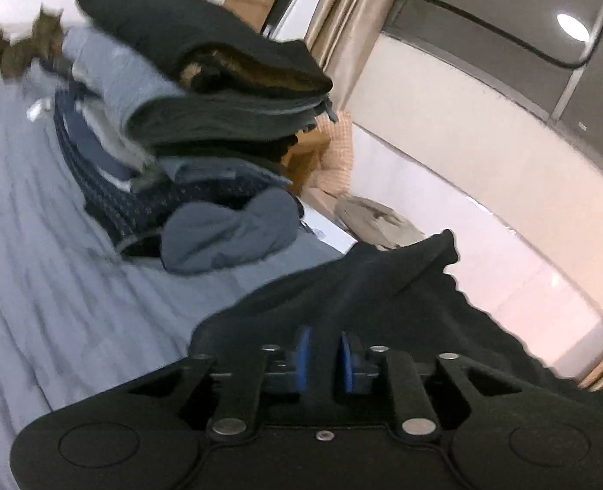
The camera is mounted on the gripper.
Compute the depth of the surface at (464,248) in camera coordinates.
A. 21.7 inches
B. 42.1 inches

B.

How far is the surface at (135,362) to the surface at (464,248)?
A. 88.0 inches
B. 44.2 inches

B.

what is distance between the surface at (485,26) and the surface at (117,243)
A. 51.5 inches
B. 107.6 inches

A.

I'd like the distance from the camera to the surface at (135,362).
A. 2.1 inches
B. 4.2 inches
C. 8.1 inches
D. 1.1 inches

C.

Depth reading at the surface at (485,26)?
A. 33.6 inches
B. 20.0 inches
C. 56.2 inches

A.

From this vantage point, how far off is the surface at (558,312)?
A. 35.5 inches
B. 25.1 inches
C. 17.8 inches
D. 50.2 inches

A.

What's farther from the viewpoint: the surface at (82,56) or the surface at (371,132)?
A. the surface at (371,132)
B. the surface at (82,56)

A.

